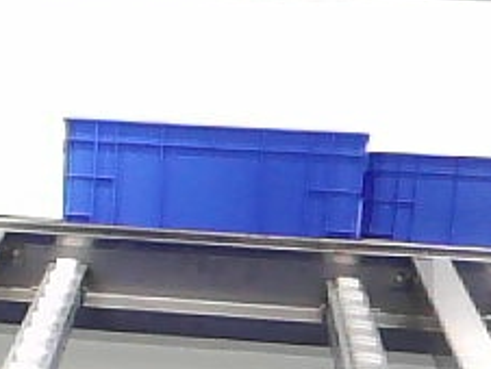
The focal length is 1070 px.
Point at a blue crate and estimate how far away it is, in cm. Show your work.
Location: (142, 174)
Endpoints: (67, 170), (362, 186)
Span in the image = sqrt((362 - 67)^2 + (186 - 170)^2) = 295 px
Real span: about 41.9 cm
Distance = focal length * real span / span in the image = 1070 * 41.9 / 295 = 152.0 cm
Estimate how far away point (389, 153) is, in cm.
181.7
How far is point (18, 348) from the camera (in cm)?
95.0
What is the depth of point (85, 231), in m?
1.182
